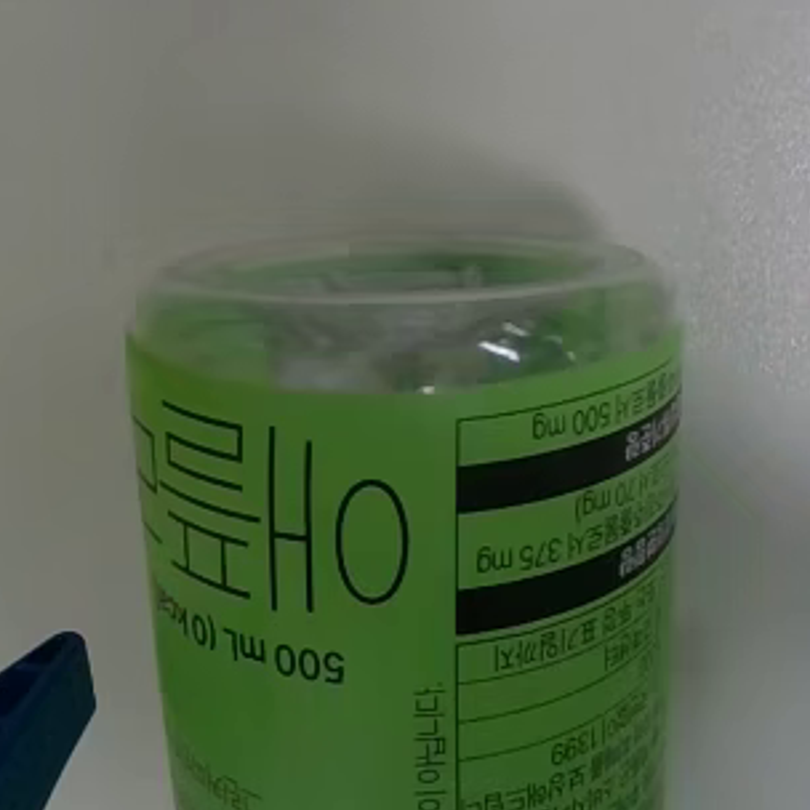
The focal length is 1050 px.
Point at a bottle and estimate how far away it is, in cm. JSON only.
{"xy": [408, 696], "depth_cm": 10.1}
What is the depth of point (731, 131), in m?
0.142
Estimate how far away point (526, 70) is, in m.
0.146
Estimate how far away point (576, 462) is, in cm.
10.1
